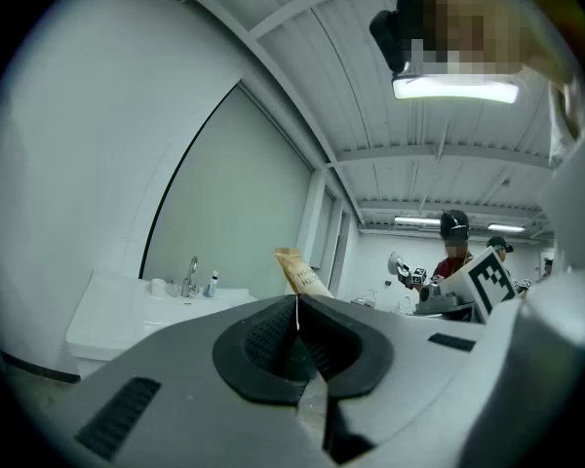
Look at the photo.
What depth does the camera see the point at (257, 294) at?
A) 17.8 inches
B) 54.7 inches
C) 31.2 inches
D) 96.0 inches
B) 54.7 inches
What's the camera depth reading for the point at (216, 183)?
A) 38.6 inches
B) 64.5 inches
A) 38.6 inches
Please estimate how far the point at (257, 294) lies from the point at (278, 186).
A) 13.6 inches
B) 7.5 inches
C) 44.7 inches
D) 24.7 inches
C) 44.7 inches
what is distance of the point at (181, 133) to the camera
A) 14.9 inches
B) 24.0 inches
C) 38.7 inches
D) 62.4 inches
B) 24.0 inches
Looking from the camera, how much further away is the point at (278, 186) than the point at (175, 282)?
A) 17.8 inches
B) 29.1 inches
B) 29.1 inches
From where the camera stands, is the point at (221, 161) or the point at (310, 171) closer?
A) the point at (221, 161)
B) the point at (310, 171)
A) the point at (221, 161)
